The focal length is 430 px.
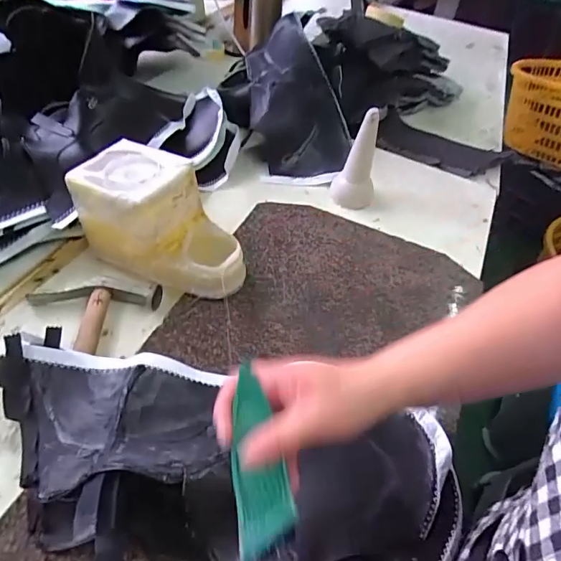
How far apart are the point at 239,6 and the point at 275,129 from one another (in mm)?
542

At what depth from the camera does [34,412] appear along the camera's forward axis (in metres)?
0.400

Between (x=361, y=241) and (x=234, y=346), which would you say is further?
(x=361, y=241)

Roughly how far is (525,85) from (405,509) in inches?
80.15

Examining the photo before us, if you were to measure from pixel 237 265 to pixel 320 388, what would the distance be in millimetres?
240

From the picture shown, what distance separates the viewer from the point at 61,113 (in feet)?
2.149

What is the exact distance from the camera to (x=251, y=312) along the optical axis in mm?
525

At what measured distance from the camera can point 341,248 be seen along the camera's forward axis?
617 mm

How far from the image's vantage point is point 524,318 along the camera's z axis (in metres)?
0.332

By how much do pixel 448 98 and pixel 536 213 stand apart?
35.72 inches

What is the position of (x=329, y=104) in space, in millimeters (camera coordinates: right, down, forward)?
(88, -316, 779)

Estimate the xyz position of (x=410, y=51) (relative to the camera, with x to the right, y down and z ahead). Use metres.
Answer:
(0.297, -0.524, 0.991)

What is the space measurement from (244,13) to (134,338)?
1001 mm

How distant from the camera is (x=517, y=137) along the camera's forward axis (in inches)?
68.50

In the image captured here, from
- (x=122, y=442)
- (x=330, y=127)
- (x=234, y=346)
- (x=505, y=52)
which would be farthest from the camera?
(x=505, y=52)

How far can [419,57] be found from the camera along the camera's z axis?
102.6 centimetres

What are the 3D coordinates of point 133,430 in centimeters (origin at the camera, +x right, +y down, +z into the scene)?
(-12.7, 13.0, 37.4)

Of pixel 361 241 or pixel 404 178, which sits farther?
pixel 404 178

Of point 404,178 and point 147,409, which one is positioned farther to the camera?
point 404,178

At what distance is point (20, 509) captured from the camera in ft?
1.194

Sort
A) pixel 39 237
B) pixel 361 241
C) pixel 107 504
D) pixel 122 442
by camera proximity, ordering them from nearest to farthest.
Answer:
pixel 107 504 < pixel 122 442 < pixel 39 237 < pixel 361 241

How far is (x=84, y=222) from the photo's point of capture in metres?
0.541
